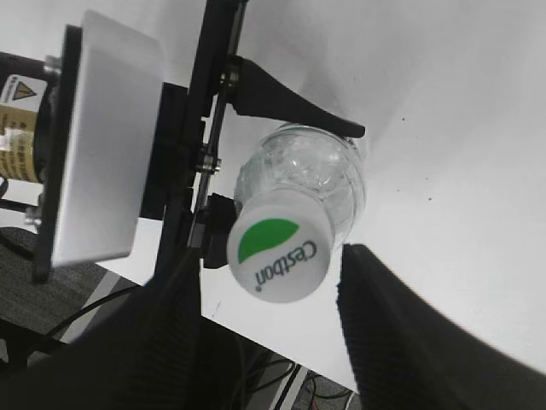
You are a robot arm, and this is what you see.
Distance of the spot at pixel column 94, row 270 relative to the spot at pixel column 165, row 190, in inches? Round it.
Roughly 45in.
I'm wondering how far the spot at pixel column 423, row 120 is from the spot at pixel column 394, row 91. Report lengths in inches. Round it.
Roughly 1in.
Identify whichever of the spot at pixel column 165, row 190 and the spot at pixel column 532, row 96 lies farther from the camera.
The spot at pixel column 532, row 96.
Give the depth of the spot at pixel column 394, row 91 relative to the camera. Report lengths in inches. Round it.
Roughly 11in.
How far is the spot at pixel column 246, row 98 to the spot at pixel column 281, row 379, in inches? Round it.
Roughly 24in.
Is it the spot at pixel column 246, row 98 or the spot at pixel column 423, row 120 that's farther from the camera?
The spot at pixel column 423, row 120.
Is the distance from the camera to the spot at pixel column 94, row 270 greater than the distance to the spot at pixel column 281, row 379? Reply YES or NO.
YES.
